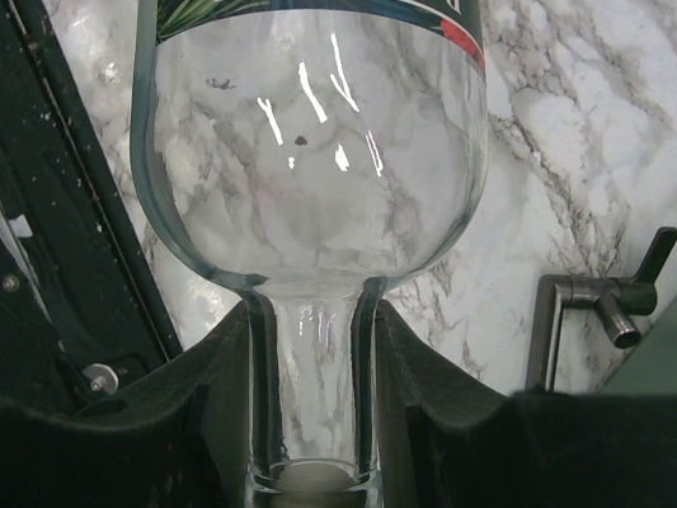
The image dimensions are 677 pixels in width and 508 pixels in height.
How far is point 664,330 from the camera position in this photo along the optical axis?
38.5cm

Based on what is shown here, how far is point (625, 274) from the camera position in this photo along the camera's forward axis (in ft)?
1.34

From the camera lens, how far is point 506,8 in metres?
0.38

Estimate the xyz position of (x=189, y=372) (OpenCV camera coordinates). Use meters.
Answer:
(-0.027, 0.021, 0.091)

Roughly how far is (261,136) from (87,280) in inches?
12.92

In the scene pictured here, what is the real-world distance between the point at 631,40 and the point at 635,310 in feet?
0.70

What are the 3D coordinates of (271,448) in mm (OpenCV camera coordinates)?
(-16, 45, 115)

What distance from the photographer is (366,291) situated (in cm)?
11.6

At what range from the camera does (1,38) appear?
0.35m

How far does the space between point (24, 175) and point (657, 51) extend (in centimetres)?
49.7

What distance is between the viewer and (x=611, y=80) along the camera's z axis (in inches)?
15.35

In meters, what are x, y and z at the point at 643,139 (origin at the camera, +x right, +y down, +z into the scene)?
(0.247, -0.093, 0.397)

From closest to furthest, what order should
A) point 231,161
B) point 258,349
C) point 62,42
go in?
point 231,161, point 258,349, point 62,42

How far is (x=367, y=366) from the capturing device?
0.399ft

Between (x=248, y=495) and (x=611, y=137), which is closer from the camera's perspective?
(x=248, y=495)

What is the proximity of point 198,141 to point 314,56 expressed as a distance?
1.14 inches

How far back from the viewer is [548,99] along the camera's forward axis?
1.269ft

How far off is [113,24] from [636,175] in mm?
421

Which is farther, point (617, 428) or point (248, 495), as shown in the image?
point (248, 495)

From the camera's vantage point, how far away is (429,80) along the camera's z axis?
10.2 centimetres

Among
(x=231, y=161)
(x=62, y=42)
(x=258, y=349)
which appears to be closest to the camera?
(x=231, y=161)

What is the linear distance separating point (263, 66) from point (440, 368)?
0.07 m
